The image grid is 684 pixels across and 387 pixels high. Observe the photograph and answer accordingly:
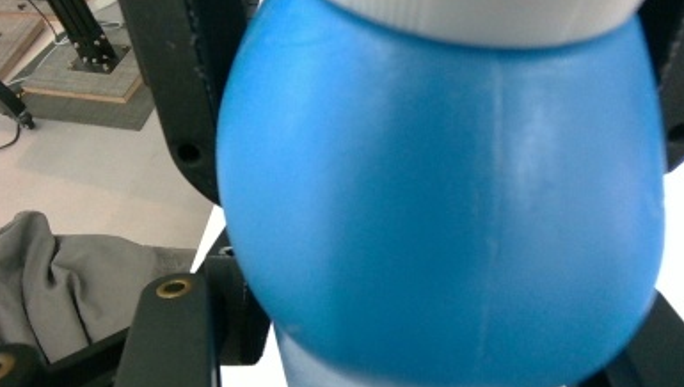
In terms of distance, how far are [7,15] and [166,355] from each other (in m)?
2.25

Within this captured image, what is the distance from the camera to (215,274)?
0.09 metres

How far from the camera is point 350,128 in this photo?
0.05 m

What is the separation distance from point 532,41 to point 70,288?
41.6 cm

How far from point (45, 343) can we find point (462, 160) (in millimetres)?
421

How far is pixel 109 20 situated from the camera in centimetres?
164.1

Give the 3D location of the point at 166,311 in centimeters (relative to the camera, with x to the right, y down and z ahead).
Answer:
(-3.2, 2.2, 7.0)

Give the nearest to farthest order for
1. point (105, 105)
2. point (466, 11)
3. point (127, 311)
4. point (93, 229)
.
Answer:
point (466, 11), point (127, 311), point (93, 229), point (105, 105)

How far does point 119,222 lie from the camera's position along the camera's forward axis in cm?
109.4

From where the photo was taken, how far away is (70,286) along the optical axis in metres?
0.35

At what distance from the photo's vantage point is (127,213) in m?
1.11

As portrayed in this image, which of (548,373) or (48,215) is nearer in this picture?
(548,373)

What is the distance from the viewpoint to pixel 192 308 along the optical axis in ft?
0.24

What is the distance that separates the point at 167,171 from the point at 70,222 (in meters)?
0.30

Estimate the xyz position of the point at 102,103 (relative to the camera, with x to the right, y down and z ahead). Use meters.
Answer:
(-0.855, -0.320, 1.363)

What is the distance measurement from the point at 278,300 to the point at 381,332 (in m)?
0.02

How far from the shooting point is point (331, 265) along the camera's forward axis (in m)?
0.06

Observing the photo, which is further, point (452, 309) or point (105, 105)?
point (105, 105)

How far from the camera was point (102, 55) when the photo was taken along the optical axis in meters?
1.42

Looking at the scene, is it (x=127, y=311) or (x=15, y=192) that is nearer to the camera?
(x=127, y=311)

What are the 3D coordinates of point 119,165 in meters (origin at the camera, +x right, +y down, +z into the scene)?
(-0.700, -0.087, 1.205)

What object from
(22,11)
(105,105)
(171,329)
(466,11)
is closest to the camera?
(466,11)

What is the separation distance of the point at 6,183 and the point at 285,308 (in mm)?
1505
